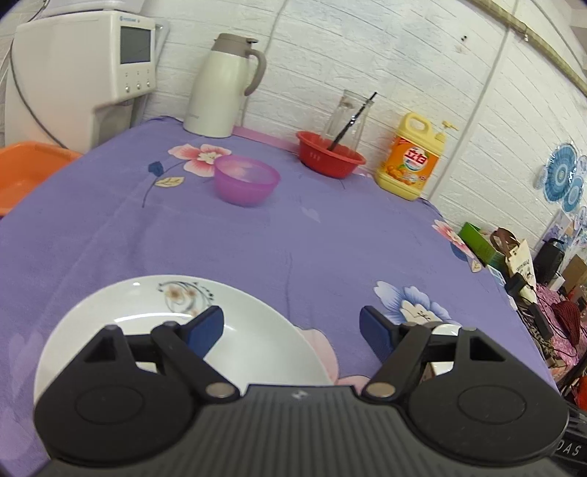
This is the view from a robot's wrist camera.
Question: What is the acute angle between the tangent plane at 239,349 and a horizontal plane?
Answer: 25 degrees

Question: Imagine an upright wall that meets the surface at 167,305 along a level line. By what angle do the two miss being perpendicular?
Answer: 42 degrees

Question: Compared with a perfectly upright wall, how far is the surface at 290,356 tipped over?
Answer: 39 degrees

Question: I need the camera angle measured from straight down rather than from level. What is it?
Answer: 58 degrees

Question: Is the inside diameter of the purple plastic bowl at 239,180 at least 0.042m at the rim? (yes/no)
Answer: Yes

